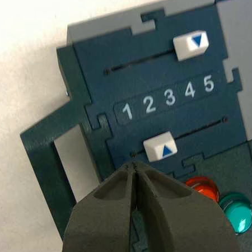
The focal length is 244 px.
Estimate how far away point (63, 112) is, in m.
0.148
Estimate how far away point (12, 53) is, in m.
0.218
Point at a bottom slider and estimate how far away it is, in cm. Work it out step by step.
Position in the image: (160, 146)
Edges: (146, 152), (174, 141)
Apparent size = sqrt((174 - 146)**2 + (152 - 141)**2) = 30 px
Physical size ~ 1.9 cm
Distance from the camera = focal length * physical size / apparent size = 244 * 1.9 / 30 = 15.5 cm
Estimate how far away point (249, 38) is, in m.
0.171
